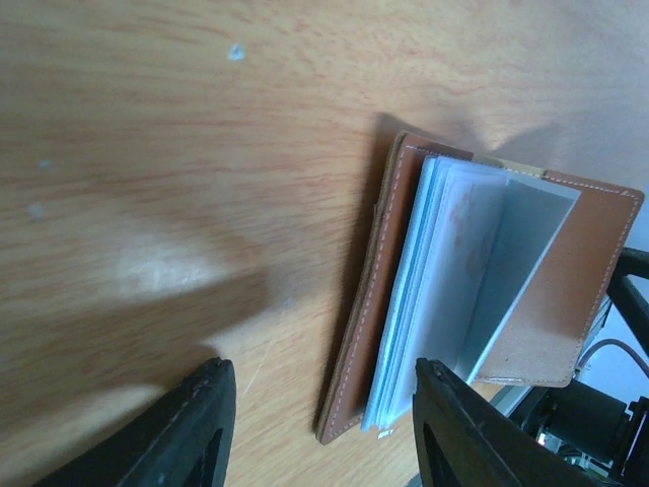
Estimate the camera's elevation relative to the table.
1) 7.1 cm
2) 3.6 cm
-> 1
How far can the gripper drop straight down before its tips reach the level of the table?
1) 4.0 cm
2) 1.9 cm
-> 2
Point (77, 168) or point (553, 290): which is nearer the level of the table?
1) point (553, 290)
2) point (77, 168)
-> 2
